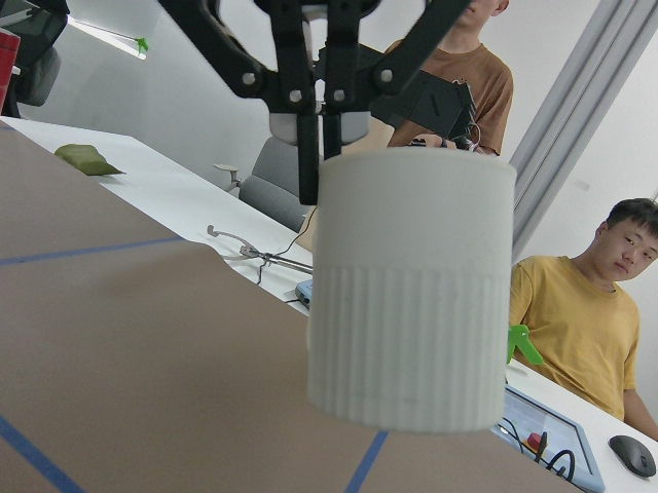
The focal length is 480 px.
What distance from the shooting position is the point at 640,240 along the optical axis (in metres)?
1.399

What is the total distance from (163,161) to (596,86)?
50.78 inches

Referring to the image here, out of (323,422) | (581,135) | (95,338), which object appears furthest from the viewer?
(581,135)

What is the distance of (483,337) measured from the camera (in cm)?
15.3

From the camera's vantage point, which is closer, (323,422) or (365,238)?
(365,238)

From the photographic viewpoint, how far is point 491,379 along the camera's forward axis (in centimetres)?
15.5

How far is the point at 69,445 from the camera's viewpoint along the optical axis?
0.319 m

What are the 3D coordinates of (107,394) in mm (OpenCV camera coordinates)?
(-176, 119, 375)

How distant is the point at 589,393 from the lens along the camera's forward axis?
140.4cm

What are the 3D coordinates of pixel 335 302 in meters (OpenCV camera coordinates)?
(0.002, 0.020, 0.162)

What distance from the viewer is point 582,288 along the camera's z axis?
4.965ft

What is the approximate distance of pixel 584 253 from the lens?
5.113ft

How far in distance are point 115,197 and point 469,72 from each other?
1.356 m

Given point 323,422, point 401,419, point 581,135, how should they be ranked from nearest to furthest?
point 401,419 < point 323,422 < point 581,135

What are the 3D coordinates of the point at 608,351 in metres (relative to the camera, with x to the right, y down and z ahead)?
(0.865, 0.333, 1.478)

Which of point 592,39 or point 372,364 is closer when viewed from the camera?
point 372,364

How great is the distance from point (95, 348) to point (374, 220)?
0.356 metres

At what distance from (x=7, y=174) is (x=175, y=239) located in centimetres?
24.4

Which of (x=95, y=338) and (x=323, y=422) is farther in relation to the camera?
(x=323, y=422)

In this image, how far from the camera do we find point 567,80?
49.5cm

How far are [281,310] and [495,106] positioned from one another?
1.342 m

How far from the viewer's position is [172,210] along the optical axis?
1.129 m

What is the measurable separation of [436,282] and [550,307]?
152.2 centimetres
